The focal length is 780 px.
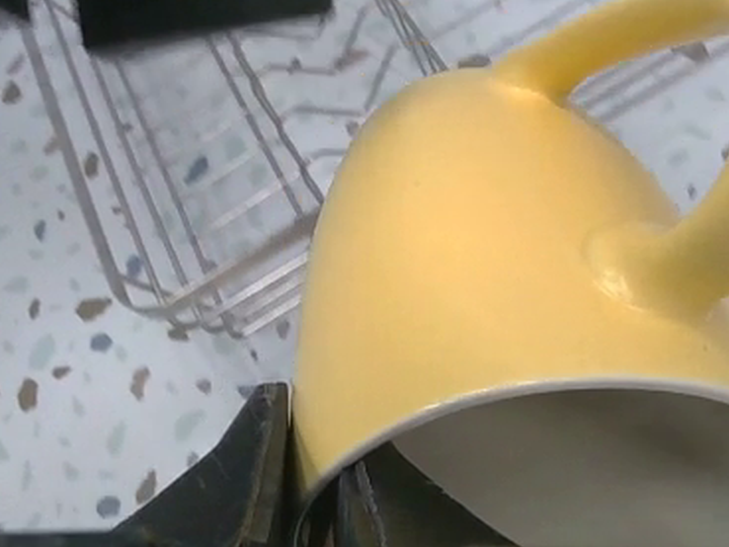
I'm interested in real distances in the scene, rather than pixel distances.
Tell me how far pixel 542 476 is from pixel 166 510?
9.3cm

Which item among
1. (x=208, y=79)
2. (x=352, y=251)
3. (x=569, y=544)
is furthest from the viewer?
(x=208, y=79)

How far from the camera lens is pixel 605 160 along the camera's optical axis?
13.1 centimetres

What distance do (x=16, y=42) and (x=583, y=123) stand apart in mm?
571

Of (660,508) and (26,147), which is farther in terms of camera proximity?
(26,147)

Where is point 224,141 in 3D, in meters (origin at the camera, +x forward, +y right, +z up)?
(0.496, -0.090, 0.084)

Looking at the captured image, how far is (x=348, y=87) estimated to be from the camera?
19.06 inches

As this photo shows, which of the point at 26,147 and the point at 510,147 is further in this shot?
the point at 26,147

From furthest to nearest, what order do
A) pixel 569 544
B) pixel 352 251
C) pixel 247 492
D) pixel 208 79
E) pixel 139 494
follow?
pixel 208 79
pixel 139 494
pixel 569 544
pixel 352 251
pixel 247 492

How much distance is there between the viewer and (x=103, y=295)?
0.478 metres

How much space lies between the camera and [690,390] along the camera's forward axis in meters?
0.094

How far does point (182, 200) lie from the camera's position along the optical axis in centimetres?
48.8

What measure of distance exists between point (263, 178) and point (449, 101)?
33.8 cm

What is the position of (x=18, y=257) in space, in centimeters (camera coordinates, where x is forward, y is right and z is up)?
(51.1, -23.3, 1.1)

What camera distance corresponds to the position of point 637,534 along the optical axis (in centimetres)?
14.5

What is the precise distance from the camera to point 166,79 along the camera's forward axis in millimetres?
532

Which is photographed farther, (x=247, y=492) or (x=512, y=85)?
(x=512, y=85)

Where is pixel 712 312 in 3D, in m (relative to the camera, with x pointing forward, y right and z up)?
(0.105, 0.046, -0.005)

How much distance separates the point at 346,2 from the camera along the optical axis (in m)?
0.510

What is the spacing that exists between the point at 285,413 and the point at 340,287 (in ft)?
0.073

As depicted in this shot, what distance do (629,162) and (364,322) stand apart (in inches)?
2.22

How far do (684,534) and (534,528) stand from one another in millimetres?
27

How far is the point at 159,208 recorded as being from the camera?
0.492 m
